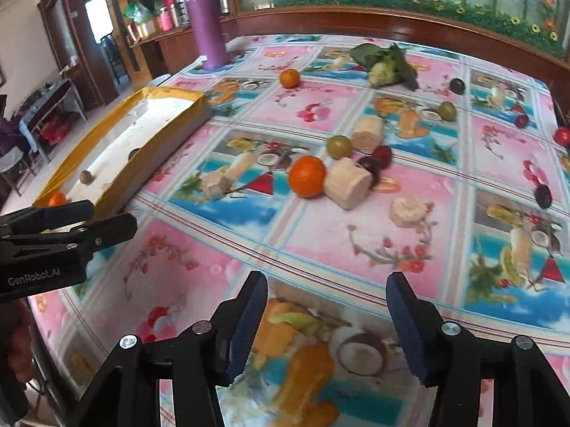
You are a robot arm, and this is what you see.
Suppose scene points in front of the lens get negative z values. Which object's z is the maximum of the two, the purple bottle at (203, 2) or the orange at (308, 172)?
Answer: the orange
From the camera's view, which side of the purple bottle at (203, 2) should you push, right or left, to slide it toward the orange at (308, 172)?
Answer: left
If a robot told to pick up whichever of the orange at (308, 172) or the purple bottle at (203, 2) is on the left grabbed the wrong one, which did it grab?
Answer: the orange
To grab the dark purple round fruit at (372, 165), should the gripper move toward the right or left side of the image?
Answer: right
Bucketing x into two bins where bin 0 is the right half, which does the dark purple round fruit at (372, 165) fall in, column 1 or column 0?
Answer: column 0
If I tell someone to run a cable straight from the camera to one object, which needs less cable, the dark purple round fruit at (372, 165) or the purple bottle at (203, 2)?
Answer: the dark purple round fruit
